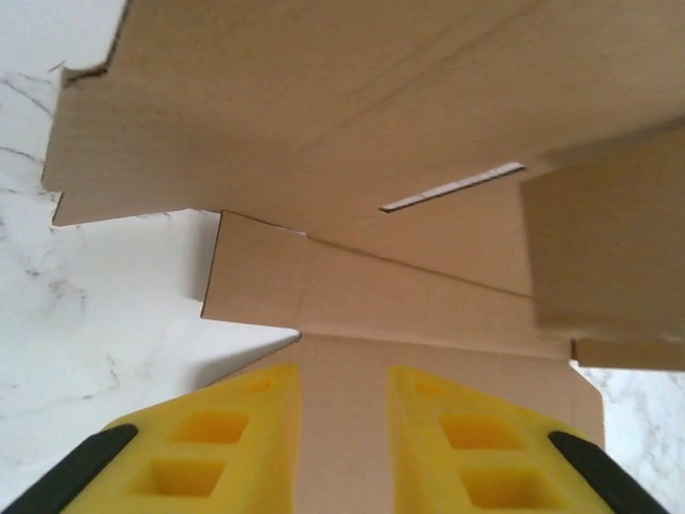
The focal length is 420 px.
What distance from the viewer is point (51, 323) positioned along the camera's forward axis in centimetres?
14.3

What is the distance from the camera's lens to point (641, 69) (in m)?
0.079

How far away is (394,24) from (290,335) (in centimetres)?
15.2

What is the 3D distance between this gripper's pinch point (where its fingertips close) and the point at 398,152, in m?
0.066

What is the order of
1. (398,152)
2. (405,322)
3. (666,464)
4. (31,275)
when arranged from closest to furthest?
1. (398,152)
2. (31,275)
3. (405,322)
4. (666,464)

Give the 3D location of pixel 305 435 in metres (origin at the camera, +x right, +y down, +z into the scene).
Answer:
(-0.017, 0.085, 0.198)

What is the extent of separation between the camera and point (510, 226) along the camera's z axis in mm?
175

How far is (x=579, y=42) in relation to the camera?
74 millimetres

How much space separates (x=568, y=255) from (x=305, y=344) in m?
0.130

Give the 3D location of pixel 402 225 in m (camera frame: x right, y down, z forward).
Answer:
(0.027, -0.013, 0.183)

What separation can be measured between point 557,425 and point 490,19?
6.8cm

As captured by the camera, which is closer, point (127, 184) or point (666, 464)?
point (127, 184)

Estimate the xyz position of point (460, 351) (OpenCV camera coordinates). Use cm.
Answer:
(7.8, 6.3, 27.1)

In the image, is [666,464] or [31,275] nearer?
[31,275]

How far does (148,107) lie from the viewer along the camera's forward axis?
0.311ft

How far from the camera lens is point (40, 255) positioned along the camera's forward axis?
0.469 ft

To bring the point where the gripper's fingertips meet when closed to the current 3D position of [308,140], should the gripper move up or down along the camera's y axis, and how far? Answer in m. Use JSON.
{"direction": "up", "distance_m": 0.061}

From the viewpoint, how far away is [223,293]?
7.10 inches

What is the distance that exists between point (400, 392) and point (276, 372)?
0.99 inches

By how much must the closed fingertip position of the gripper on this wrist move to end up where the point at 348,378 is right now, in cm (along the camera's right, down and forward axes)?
(0.3, 3.4, 12.1)

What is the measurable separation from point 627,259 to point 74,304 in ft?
0.559

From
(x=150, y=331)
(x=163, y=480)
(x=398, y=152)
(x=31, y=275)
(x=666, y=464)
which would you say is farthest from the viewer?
(x=666, y=464)

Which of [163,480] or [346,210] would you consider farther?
[346,210]

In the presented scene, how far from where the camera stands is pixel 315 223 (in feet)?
0.616

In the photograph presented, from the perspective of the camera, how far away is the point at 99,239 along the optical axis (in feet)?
0.506

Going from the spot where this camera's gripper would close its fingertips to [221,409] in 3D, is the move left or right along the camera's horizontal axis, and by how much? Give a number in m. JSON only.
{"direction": "left", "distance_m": 0.021}

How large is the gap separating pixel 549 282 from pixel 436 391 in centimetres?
5.1
